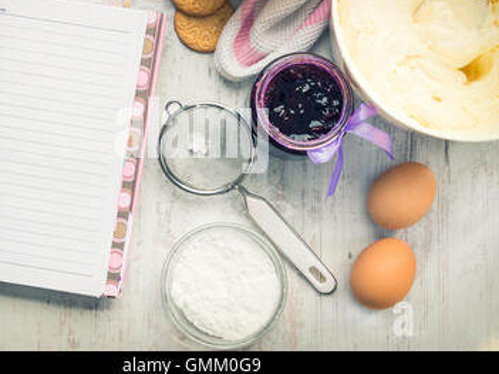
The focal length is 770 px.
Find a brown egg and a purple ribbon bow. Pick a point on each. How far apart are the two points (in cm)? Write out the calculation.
Brown egg: at (401, 195), depth ≈ 55.8 cm
Purple ribbon bow: at (354, 130), depth ≈ 56.1 cm
Offset in the image plane ≈ 5.8 cm
Depth offset = 56.1 - 55.8 = 0.3 cm
Distance = sqrt(offset in the image plane^2 + depth offset^2) = sqrt(5.8^2 + 0.3^2) = 5.8 cm
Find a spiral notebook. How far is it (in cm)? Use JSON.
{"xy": [30, 141], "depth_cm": 58.3}
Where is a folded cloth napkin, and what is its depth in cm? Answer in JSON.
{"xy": [276, 24], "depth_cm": 57.6}
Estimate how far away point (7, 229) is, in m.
0.583
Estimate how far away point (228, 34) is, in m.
0.574
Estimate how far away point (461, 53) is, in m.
0.529
